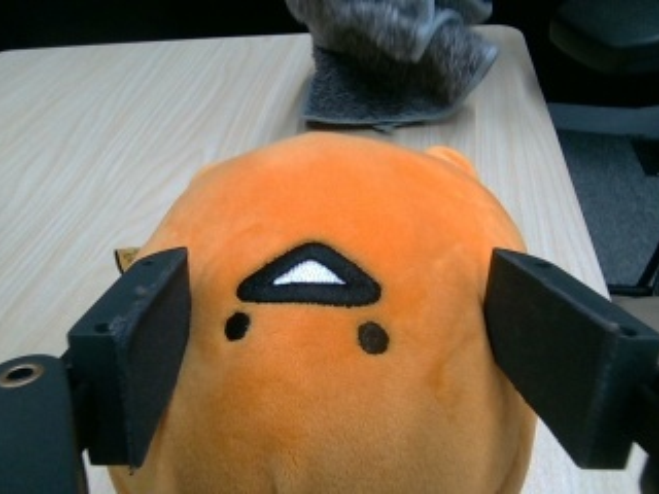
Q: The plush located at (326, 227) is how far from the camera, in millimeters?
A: 96 mm
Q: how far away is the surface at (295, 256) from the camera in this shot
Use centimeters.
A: 9.4 cm
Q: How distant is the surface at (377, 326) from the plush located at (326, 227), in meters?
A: 0.023 m
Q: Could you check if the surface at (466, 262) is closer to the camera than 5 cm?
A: no
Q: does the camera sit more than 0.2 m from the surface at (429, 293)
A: no
